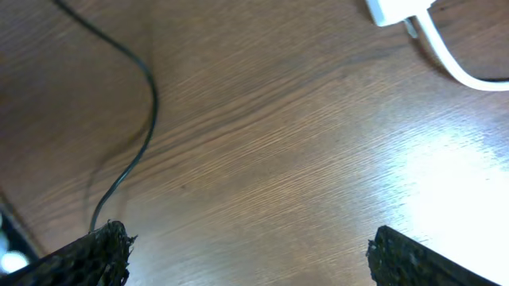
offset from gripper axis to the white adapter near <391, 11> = Right: 11.4 cm; up: 8.2 cm.
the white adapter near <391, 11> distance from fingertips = 21.7 cm.
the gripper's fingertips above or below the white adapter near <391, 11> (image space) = Below.
